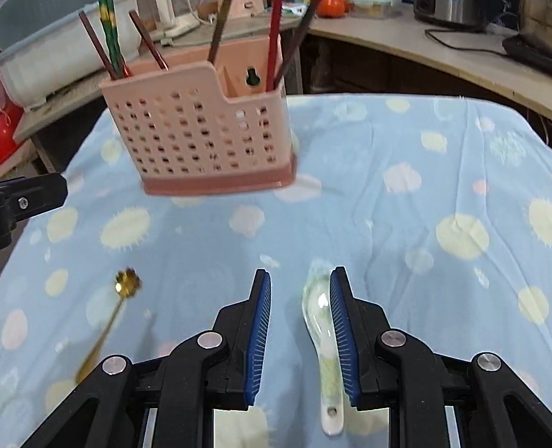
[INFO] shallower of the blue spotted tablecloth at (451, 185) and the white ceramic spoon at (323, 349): The white ceramic spoon
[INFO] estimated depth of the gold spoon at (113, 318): 0.25 meters
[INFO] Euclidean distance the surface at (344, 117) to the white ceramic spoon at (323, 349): 0.30 meters
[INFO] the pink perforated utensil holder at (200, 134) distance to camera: 0.29 meters
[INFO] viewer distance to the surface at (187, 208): 0.33 meters
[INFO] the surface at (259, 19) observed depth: 0.77 meters
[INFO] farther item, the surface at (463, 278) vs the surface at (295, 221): The surface at (295, 221)
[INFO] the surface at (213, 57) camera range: 0.24 meters
